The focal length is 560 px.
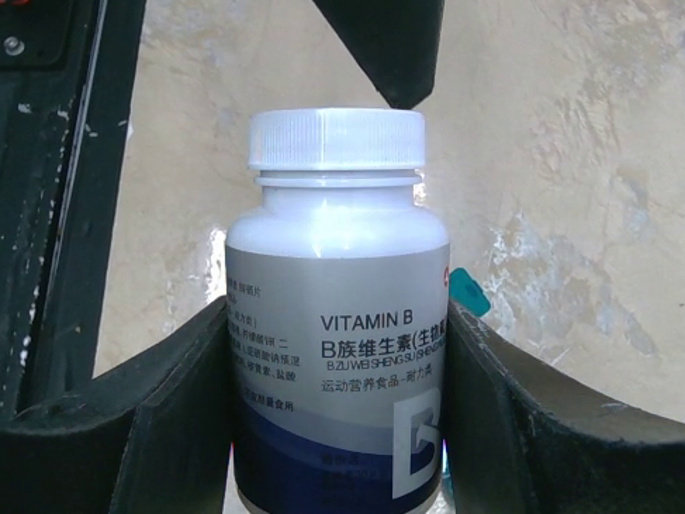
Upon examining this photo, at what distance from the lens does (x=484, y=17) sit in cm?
41.7

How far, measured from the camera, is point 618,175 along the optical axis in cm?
36.9

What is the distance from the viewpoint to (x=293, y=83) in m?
0.399

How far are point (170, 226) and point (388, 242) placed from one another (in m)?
0.287

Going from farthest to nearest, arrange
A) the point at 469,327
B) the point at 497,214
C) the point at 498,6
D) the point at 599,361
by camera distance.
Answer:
the point at 498,6 → the point at 497,214 → the point at 599,361 → the point at 469,327

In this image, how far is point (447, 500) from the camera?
304mm

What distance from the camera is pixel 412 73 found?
0.153 meters

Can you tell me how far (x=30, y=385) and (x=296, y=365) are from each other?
0.291 m

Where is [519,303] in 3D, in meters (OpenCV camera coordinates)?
(0.109, 0.028, 0.340)

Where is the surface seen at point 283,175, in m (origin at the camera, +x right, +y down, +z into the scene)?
(-0.011, -0.016, 0.108)

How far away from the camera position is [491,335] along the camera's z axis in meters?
0.114

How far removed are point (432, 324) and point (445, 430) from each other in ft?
0.118

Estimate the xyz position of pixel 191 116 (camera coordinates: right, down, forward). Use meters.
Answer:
(-0.107, -0.100, 0.392)

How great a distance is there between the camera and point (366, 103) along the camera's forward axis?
0.392m

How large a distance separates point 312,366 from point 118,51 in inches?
15.39

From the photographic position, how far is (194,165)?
37.8cm

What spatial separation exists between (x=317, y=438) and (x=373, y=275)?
0.034 m

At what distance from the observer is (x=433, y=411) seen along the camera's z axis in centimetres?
11.7

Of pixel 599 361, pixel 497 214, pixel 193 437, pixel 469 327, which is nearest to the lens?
pixel 193 437

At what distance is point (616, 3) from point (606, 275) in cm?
22.6

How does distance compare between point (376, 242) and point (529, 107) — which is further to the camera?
point (529, 107)

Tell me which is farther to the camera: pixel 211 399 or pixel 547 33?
pixel 547 33
